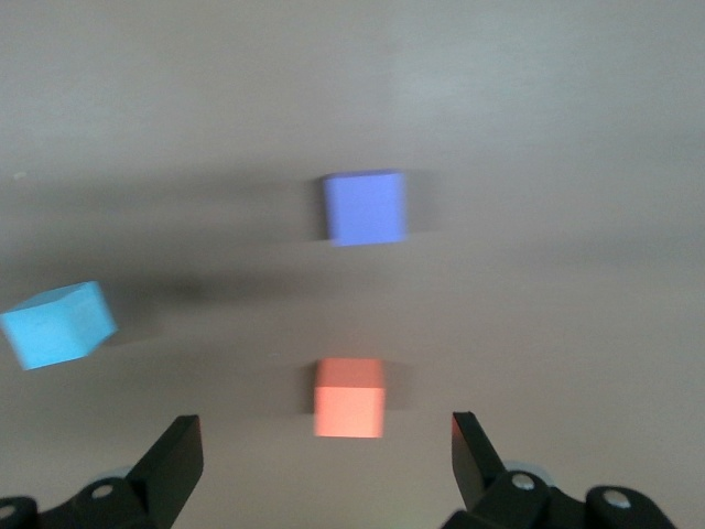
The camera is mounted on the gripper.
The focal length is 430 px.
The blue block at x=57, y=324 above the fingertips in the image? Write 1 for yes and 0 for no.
1
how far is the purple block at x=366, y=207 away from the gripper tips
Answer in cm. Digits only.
24.0
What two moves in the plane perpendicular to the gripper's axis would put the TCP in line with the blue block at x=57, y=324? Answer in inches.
10.5 to the left; 0.9 down
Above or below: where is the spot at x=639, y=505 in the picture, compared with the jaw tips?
below
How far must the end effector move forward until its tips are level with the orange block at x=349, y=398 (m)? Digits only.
0.260
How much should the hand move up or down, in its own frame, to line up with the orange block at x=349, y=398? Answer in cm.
10.6 down
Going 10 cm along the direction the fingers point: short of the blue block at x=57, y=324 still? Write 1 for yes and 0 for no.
1
